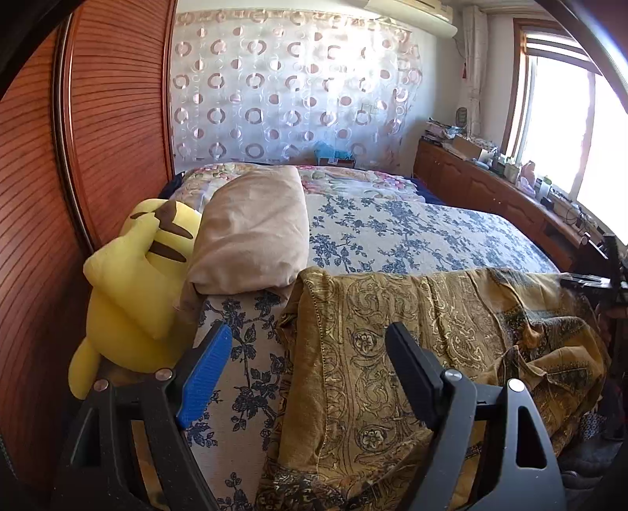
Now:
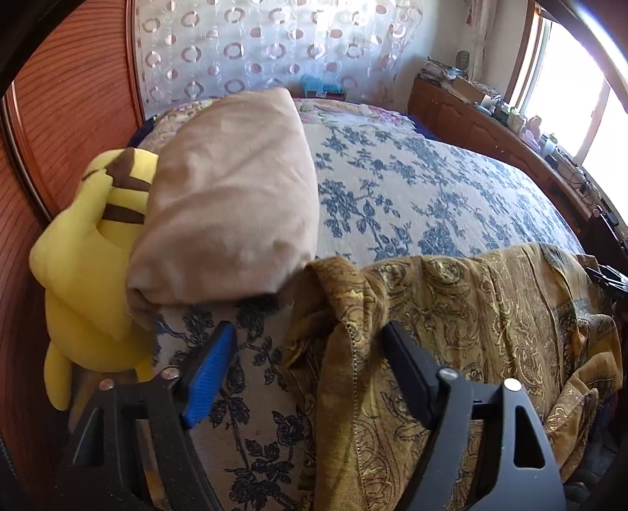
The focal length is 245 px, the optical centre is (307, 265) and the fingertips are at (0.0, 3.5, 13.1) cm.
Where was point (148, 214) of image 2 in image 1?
[201, 245]
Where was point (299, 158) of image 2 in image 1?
[298, 218]
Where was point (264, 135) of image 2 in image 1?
[277, 202]
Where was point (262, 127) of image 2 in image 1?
[276, 197]
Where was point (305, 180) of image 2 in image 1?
[300, 231]
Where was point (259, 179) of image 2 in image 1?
[273, 229]
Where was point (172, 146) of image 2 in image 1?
[214, 205]
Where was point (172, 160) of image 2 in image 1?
[215, 214]
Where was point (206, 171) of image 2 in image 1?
[241, 223]
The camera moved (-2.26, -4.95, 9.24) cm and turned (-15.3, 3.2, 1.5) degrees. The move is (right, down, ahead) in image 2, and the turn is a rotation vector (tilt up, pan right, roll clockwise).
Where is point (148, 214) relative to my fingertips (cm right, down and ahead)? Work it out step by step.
In image 1: (201, 245)
Lens distortion: too large to triangulate
Depth ~ 13.7 cm
Right of the camera ~ -10.8 cm
Down from the camera ~ -3.5 cm
Offset = (right, down, depth) - fingertips = (-10.8, -3.5, 13.7) - (0.0, 3.5, 13.1) = (-10.8, -7.0, 0.6) cm
Would closing now pinch that exact spot? no
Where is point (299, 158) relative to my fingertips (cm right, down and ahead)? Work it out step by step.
In image 1: (298, 218)
Lens distortion: small
Without the rotation = (298, 218) rotated by (15.3, -3.2, -1.5) degrees = (280, 145)
Shift in x = 280 - 299 = -19 px
Pixels from centre = 280 - 307 = -27 px
Depth = (focal length * move right - pixels from centre * move ahead) / shift = (245 * (-2.26) - (-27) * 9.24) / (-19) = (-553.7 - (-249.48)) / (-19) = -304.22 / (-19) = 16.0 cm
Right of the camera ~ -0.6 cm
Down from the camera ~ -7.6 cm
Offset = (right, down, depth) - fingertips = (-0.6, -7.6, 16.0) - (0.0, 3.5, 13.1) = (-0.6, -11.1, 2.9) cm
Would closing now pinch that exact spot? no
